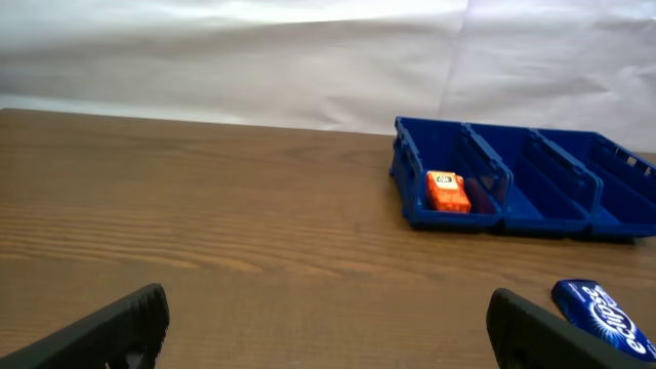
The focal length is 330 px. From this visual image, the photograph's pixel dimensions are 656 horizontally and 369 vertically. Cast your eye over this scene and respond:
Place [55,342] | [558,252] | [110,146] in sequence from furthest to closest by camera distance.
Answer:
[110,146] > [558,252] > [55,342]

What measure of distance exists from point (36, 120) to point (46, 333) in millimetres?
472

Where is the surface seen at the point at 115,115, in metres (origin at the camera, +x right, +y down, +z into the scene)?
(-0.376, -0.128, 0.603)

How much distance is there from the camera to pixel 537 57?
54.1 centimetres

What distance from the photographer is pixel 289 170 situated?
0.48 metres

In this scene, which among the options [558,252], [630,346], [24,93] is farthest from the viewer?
[24,93]

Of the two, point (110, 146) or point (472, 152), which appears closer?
point (472, 152)

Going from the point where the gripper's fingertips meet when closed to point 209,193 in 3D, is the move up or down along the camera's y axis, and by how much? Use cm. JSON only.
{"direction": "up", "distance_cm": 2.6}

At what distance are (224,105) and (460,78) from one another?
1.350 feet

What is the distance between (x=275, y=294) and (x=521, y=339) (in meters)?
0.25

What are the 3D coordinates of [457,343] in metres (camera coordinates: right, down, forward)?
(0.111, 0.129, 0.269)

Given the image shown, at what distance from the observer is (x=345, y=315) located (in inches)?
11.21

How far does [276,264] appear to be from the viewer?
32.8 cm

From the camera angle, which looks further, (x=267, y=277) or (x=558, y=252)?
(x=558, y=252)

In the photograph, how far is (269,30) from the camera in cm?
52.7

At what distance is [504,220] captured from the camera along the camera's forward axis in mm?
365

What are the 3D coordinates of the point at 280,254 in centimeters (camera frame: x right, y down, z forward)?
(-4.1, 7.1, 33.9)

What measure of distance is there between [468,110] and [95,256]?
1.931 feet

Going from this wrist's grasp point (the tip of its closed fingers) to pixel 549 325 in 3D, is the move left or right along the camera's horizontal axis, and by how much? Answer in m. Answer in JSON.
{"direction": "right", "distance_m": 0.048}

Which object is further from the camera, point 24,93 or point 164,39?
point 24,93

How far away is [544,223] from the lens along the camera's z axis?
371 mm

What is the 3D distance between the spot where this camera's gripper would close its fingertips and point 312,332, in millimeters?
191

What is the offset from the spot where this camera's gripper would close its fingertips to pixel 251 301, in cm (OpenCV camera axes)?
(-6.0, 6.6, 19.2)

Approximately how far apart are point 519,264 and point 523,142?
0.681ft

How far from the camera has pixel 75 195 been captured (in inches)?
15.58

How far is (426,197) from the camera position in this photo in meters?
0.39

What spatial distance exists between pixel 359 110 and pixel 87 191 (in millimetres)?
426
